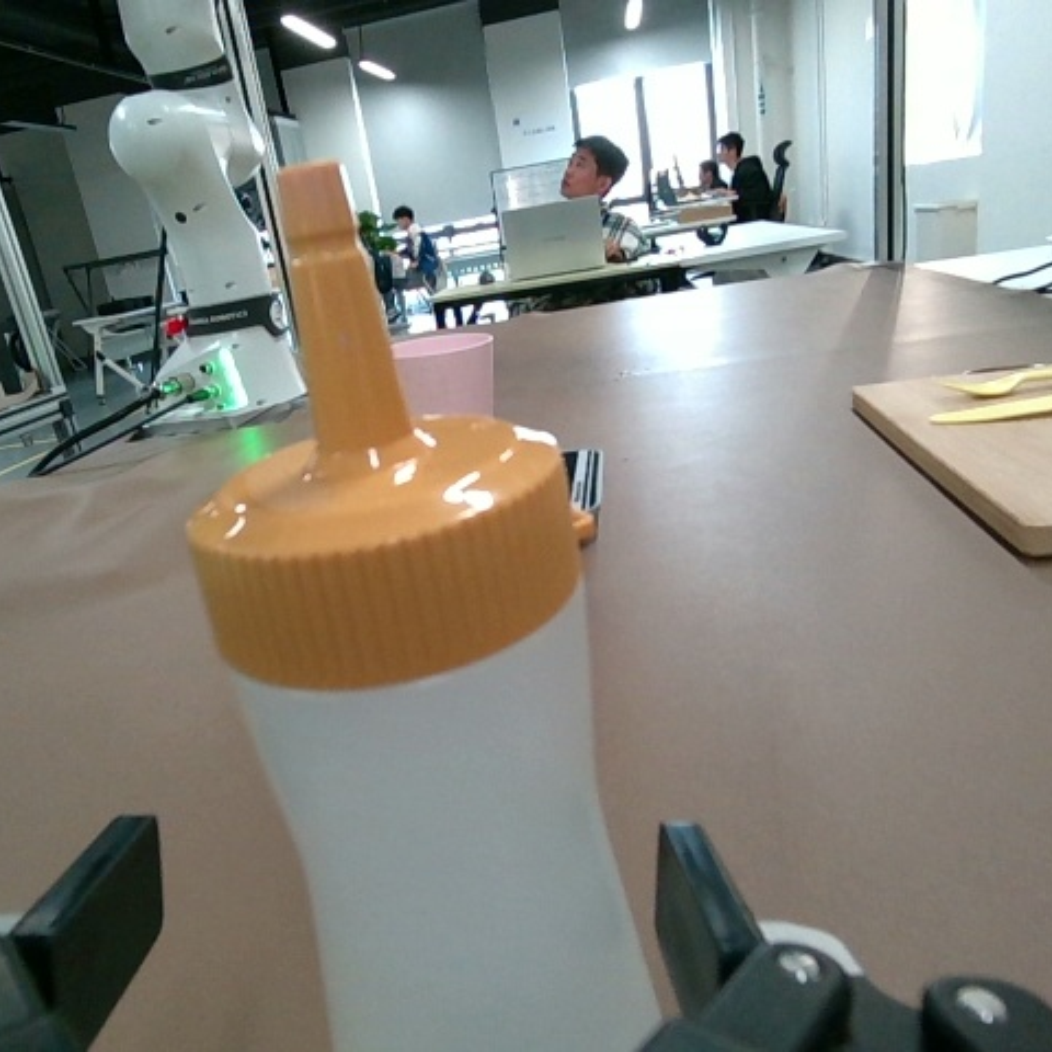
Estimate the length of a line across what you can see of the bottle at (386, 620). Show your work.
True size ~ 4.7 cm
Edges: (220, 650), (580, 587)
Apparent size = sqrt((580 - 220)**2 + (650 - 587)**2) = 365 px
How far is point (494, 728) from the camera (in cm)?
10.4
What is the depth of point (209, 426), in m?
1.091
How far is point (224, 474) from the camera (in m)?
0.827
